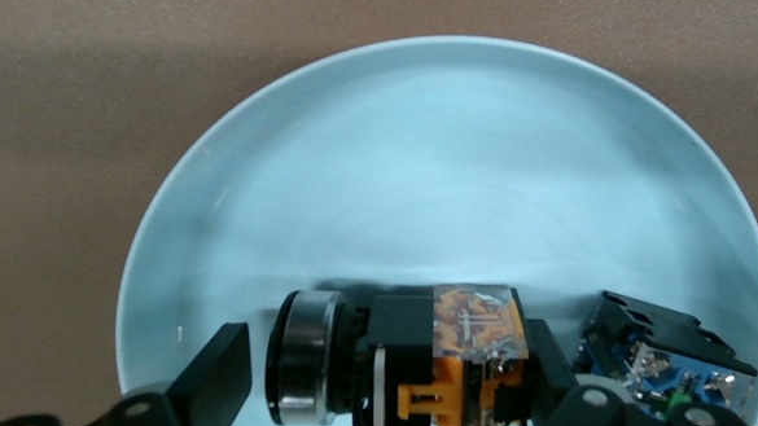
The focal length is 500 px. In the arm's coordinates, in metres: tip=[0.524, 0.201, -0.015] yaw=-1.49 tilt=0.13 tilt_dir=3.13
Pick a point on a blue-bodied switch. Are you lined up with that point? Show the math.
Blue-bodied switch: pixel (664, 359)
Going straight down, the gripper lands at: (387, 335)
Error right in the picture ≈ 0.075 m
Error up in the picture ≈ 0.012 m, ignoring height (the point only appears below the landing spot because of the viewpoint)
Picture right, in the arm's axes = (cos(yaw), sin(yaw)) = (cos(-1.49), sin(-1.49)) = (0.081, -0.997)
Picture up, in the arm's axes = (-sin(yaw), cos(yaw)) = (0.997, 0.081)
Move = error right × picture right + error up × picture up = 0.075 × (0.081, -0.997) + 0.012 × (0.997, 0.081) = (0.018, -0.074) m
Target = tip + move = (0.524, 0.201) + (0.018, -0.074) = (0.542, 0.127) m
Distance to move = √(0.018² + (-0.074)²) = 0.076 m
Lined up (within 0.02 m)? 0.076 ≥ 0.02, so no
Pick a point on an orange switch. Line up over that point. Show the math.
Orange switch: pixel (439, 364)
Going straight down, the gripper lands at: (387, 335)
Error right in the picture ≈ 0.015 m
Error up in the picture ≈ 0.018 m, ignoring height (the point only appears below the landing spot because of the viewpoint)
Picture right, in the arm's axes = (cos(yaw), sin(yaw)) = (cos(-1.49), sin(-1.49)) = (0.081, -0.997)
Picture up, in the arm's axes = (-sin(yaw), cos(yaw)) = (0.997, 0.081)
Move = error right × picture right + error up × picture up = 0.015 × (0.081, -0.997) + 0.018 × (0.997, 0.081) = (0.019, -0.013) m
Target = tip + move = (0.524, 0.201) + (0.019, -0.013) = (0.543, 0.188) m
Distance to move = √(0.019² + (-0.013)²) = 0.023 m
Lined up already (within 0.02 m)? 0.023 ≥ 0.02, so no
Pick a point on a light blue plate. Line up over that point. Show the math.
Light blue plate: pixel (441, 152)
Going straight down, the gripper lands at: (387, 335)
Error right in the picture ≈ 0.018 m
Error up in the picture ≈ 0.063 m
Picture right, in the arm's axes = (cos(yaw), sin(yaw)) = (cos(-1.49), sin(-1.49)) = (0.081, -0.997)
Picture up, in the arm's axes = (-sin(yaw), cos(yaw)) = (0.997, 0.081)
Move = error right × picture right + error up × picture up = 0.018 × (0.081, -0.997) + 0.063 × (0.997, 0.081) = (0.064, -0.013) m
Target = tip + move = (0.524, 0.201) + (0.064, -0.013) = (0.588, 0.188) m
Distance to move = √(0.064² + (-0.013)²) = 0.065 m
Lined up already (within 0.02 m)? 0.065 ≥ 0.02, so no
